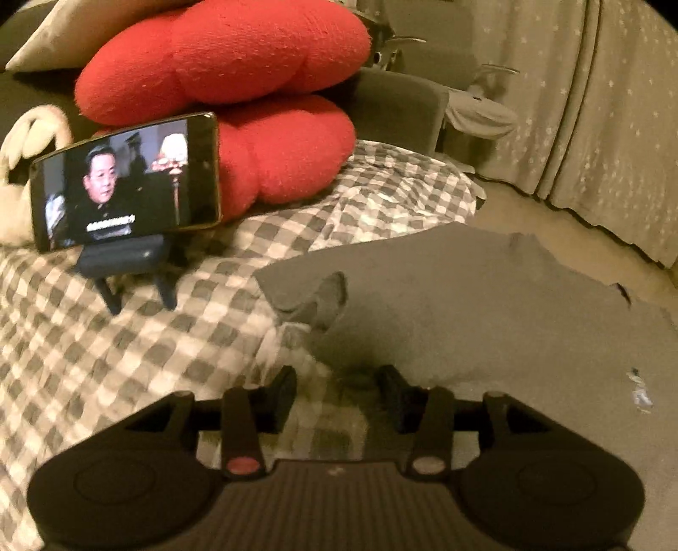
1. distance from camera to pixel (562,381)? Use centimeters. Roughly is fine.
Close to 17 cm.
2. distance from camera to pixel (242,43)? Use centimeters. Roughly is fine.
Close to 19 cm.
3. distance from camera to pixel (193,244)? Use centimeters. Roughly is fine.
Close to 27 cm.
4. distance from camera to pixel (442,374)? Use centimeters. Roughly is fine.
Close to 18 cm.
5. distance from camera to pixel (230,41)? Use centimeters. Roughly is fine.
Close to 18 cm.
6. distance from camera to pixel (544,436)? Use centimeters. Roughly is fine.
Close to 6 cm.
